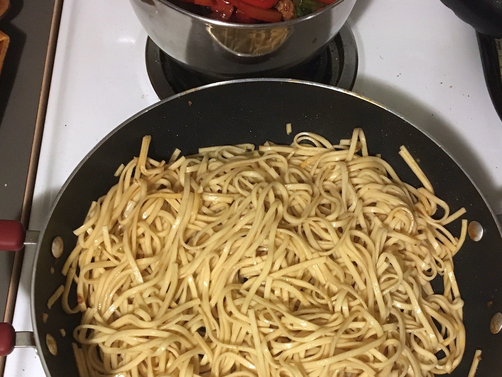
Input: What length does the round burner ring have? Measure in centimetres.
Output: 16.5
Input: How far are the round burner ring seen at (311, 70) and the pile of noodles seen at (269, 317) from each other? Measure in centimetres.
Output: 20.2
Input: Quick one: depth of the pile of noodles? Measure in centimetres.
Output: 48.1
